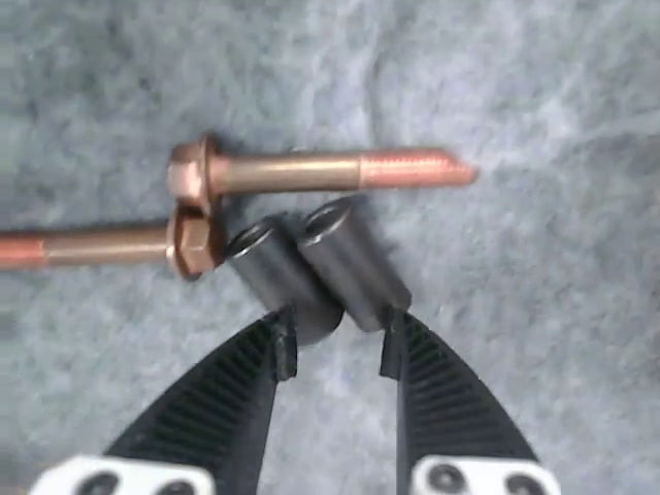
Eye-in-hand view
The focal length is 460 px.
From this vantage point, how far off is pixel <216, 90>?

approximately 11.5 centimeters

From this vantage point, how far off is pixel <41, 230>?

approximately 12.9 centimeters

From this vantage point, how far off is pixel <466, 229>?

approximately 13.0 centimeters

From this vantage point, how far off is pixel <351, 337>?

approximately 14.5 centimeters

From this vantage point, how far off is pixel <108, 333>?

approximately 14.6 centimeters

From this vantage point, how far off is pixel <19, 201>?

approximately 12.6 centimeters

